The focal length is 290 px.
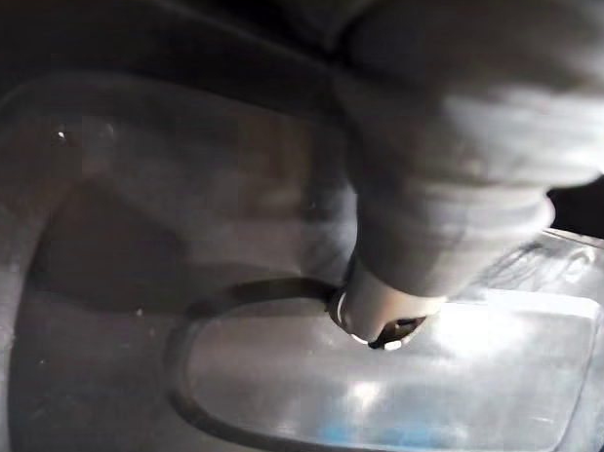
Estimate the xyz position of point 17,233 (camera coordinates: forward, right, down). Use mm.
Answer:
(83, -79, 2)

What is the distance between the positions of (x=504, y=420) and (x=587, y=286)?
2.65 inches

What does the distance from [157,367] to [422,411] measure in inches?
3.97

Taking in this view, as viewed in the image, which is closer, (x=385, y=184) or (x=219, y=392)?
(x=385, y=184)

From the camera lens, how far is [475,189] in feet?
0.217

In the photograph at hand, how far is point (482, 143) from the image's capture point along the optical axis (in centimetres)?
6.0

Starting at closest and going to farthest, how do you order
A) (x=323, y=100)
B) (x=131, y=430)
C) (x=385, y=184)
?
(x=385, y=184) → (x=323, y=100) → (x=131, y=430)

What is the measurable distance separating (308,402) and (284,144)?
0.092 metres

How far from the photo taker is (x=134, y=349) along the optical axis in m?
0.097

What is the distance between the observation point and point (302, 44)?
0.076 meters

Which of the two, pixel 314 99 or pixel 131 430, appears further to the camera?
pixel 131 430

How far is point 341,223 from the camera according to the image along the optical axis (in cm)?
9.5

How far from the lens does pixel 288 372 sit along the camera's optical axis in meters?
0.104

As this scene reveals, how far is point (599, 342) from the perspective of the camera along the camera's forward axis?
121mm

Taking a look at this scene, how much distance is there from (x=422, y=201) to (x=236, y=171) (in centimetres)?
5.2

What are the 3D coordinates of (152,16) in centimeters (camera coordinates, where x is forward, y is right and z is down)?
(7.3, -3.5, -5.0)

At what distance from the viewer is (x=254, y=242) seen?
0.094 metres

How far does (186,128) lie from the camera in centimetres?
8.4

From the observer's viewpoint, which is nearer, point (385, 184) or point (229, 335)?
point (385, 184)

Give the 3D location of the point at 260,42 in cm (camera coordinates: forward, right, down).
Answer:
(7.6, -1.0, -4.6)

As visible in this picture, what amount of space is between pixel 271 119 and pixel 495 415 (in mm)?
150

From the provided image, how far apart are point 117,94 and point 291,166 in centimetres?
4.9

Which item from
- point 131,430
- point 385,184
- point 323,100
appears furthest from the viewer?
point 131,430
